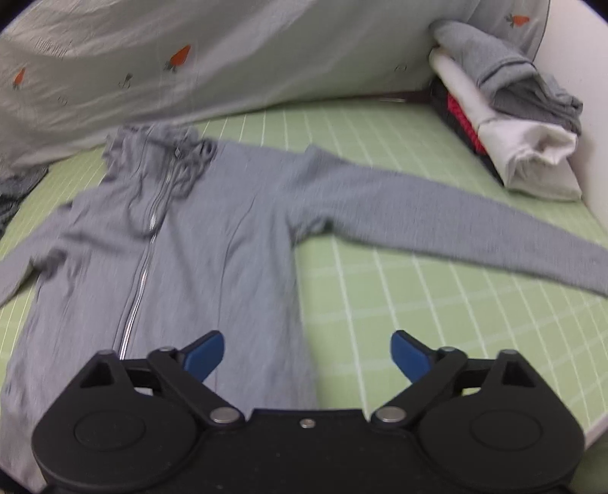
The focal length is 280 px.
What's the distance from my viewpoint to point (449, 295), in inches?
Roughly 9.5 in from the viewpoint.
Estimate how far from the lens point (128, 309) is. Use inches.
Somewhere near 9.1 in.
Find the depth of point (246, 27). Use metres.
The depth is 0.358 m.
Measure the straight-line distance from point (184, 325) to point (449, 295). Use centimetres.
About 24.3 cm, straight-line.
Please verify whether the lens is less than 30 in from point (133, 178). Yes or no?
yes
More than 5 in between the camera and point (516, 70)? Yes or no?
yes
